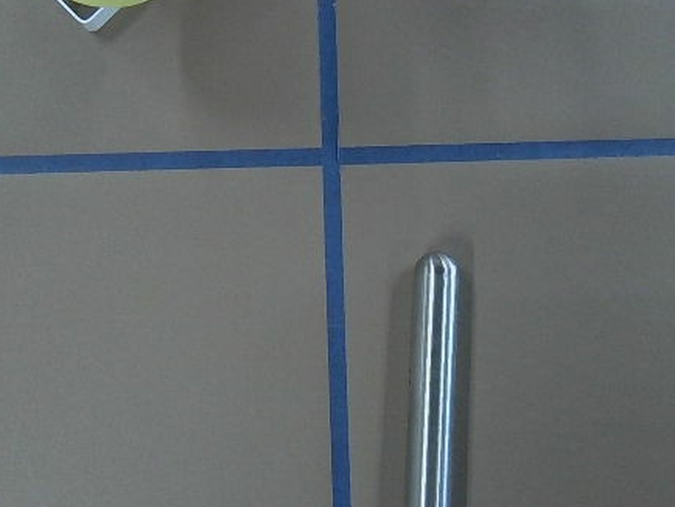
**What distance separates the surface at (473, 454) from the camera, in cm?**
39.6

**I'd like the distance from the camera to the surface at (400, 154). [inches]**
15.7

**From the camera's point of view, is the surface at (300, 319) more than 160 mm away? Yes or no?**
yes

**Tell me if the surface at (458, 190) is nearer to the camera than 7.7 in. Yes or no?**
no

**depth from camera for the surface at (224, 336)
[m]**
0.392

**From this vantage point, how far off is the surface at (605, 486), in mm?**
398

